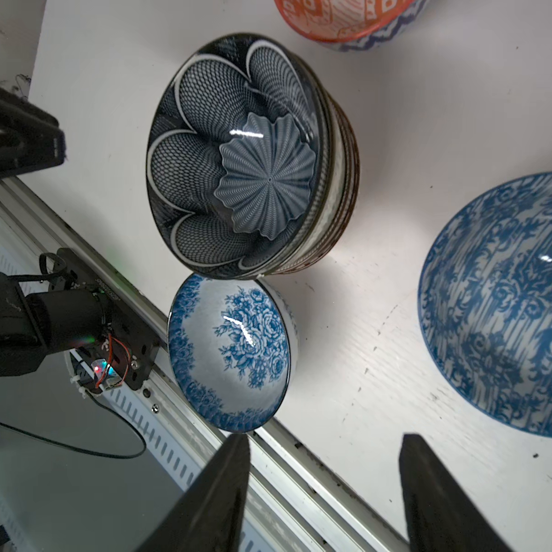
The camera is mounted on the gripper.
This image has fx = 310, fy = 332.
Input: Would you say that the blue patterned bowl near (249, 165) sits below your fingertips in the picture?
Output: no
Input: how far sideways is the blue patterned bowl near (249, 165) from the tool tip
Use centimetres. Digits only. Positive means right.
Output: -4.6
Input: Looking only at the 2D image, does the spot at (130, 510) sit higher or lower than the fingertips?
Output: lower
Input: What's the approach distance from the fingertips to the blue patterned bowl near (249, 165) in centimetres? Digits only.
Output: 14.7
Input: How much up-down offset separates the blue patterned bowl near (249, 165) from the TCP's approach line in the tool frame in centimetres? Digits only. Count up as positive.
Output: 5.7
